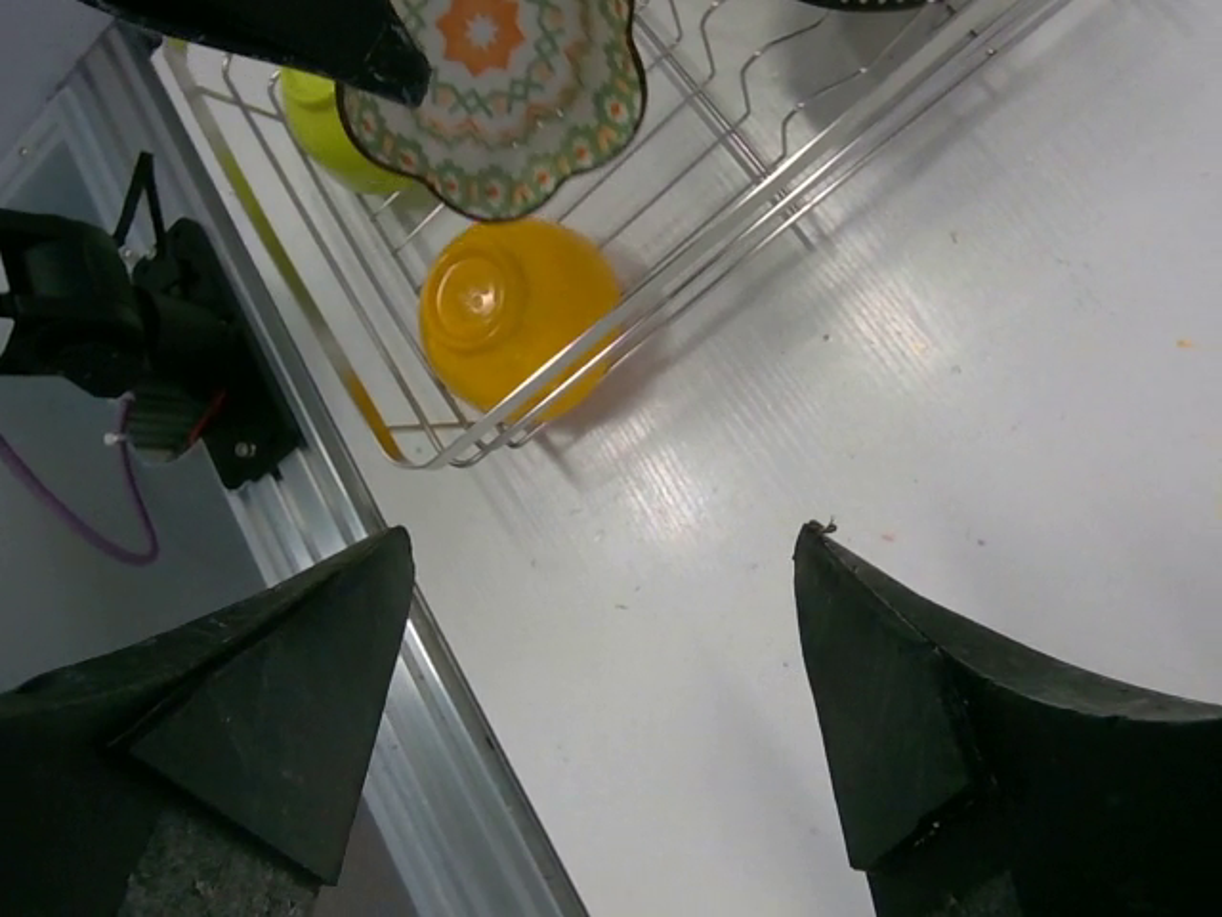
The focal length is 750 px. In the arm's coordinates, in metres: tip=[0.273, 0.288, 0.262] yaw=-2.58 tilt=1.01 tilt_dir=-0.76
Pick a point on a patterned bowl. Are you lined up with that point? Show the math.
Patterned bowl: pixel (537, 94)
Where the gripper would land if it went straight down: (799, 530)
Error right in the picture ≈ -0.059 m
Error up in the picture ≈ 0.152 m
Picture right, in the arm's axes = (cos(yaw), sin(yaw)) = (cos(-2.58), sin(-2.58)) = (-0.846, -0.533)
Picture up, in the arm's axes = (-sin(yaw), cos(yaw)) = (0.533, -0.846)
Move = error right · picture right + error up · picture up = -0.059 · (-0.846, -0.533) + 0.152 · (0.533, -0.846) = (0.131, -0.097) m
New position = tip + move = (0.273, 0.288) + (0.131, -0.097) = (0.404, 0.191) m
Distance to move = √(0.131² + (-0.097)²) = 0.163 m
Lined up (within 0.02 m)? 0.163 ≥ 0.02, so no
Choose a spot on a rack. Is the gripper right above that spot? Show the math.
Rack: pixel (778, 96)
Where the gripper would land if it went straight down: (799, 530)
Error right in the picture ≈ -0.005 m
Error up in the picture ≈ 0.227 m
Picture right, in the arm's axes = (cos(yaw), sin(yaw)) = (cos(-2.58), sin(-2.58)) = (-0.846, -0.533)
Picture up, in the arm's axes = (-sin(yaw), cos(yaw)) = (0.533, -0.846)
Move = error right · picture right + error up · picture up = -0.005 · (-0.846, -0.533) + 0.227 · (0.533, -0.846) = (0.125, -0.189) m
New position = tip + move = (0.273, 0.288) + (0.125, -0.189) = (0.398, 0.099) m
Distance to move = √(0.125² + (-0.189)²) = 0.227 m
Lined up (within 0.02 m)? 0.227 ≥ 0.02, so no
